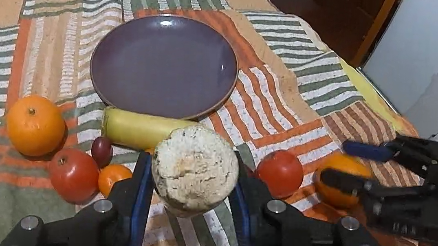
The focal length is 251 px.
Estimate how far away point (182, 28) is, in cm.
37.2
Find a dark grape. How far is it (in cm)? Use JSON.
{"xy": [101, 149], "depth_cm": 22.5}
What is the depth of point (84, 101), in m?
0.277
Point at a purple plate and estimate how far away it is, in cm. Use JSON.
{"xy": [163, 66], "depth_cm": 32.6}
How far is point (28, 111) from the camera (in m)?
0.214
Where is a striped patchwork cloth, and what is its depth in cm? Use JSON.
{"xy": [59, 60], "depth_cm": 32.3}
